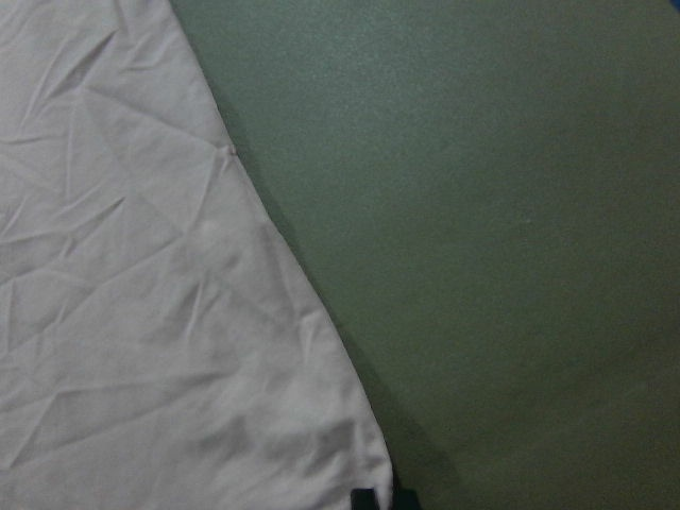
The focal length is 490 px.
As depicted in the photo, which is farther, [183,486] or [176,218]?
[176,218]

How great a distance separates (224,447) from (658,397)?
0.138m

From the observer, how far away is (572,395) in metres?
0.151

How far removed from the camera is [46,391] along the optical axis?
0.606ft

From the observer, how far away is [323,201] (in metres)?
0.179

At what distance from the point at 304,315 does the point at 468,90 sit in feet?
0.325

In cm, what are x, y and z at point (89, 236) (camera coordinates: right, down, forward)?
(-9.9, -0.7, 19.4)

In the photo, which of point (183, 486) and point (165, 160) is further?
point (165, 160)

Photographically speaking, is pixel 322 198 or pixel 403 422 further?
pixel 322 198

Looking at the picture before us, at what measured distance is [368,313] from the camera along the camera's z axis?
16.7 cm

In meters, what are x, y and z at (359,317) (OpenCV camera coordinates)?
(0.006, 0.022, 0.168)

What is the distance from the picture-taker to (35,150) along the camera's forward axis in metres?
0.207

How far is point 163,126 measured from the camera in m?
0.197

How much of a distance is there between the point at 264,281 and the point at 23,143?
125 millimetres

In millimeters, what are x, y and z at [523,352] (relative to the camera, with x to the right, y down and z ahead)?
(58, 31, 156)

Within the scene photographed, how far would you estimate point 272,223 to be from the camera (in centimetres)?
18.0

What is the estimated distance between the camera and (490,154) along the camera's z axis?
171 millimetres

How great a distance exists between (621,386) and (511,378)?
0.104ft

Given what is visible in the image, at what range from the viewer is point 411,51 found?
184 mm

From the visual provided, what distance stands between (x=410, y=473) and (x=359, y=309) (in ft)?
0.178

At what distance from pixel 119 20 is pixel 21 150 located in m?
0.070
